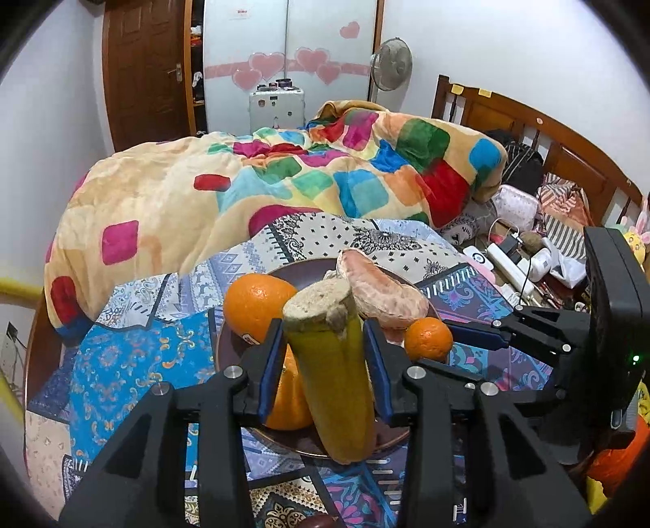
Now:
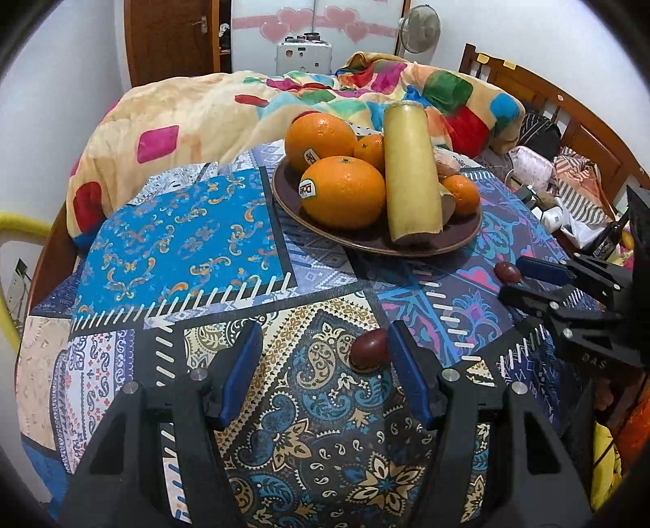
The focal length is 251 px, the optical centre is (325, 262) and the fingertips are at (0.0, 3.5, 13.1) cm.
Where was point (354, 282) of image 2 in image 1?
[301, 467]
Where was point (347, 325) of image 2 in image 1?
[295, 505]
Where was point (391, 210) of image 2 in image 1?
[319, 433]
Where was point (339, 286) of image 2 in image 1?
[287, 472]
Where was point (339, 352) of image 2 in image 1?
[289, 524]
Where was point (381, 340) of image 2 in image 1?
[325, 524]
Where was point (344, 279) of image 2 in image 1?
[292, 465]
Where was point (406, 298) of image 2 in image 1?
[351, 479]
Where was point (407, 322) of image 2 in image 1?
[350, 500]
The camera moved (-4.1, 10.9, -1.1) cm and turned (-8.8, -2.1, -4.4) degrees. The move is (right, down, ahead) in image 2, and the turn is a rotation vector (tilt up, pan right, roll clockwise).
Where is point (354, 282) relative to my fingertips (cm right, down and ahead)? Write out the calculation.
Match in image 1: (301, 467)
Lens distortion: too large to triangulate
Depth ≈ 16.4 cm
Right of the camera = (x - centre x) * depth / focal length = (354 - 325) * 16.4 / 251 = 1.9 cm
Down from the camera = (y - centre y) * depth / focal length = (282 - 262) * 16.4 / 251 = 1.3 cm
From the fingertips = (right, down, depth) - fingertips = (1.9, 1.3, 16.4) - (0.0, 3.5, 13.1) = (1.9, -2.2, 3.3) cm
Between the fingers? no
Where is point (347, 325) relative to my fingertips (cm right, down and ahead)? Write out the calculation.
Match in image 1: (295, 505)
Lens distortion: too large to triangulate
Depth ≈ 14.4 cm
Right of the camera = (x - centre x) * depth / focal length = (347 - 325) * 14.4 / 251 = 1.3 cm
Down from the camera = (y - centre y) * depth / focal length = (325 - 262) * 14.4 / 251 = 3.6 cm
From the fingertips = (right, down, depth) - fingertips = (1.3, 3.6, 14.4) - (0.0, 3.5, 13.1) = (1.3, 0.1, 1.3) cm
Between the fingers? maybe
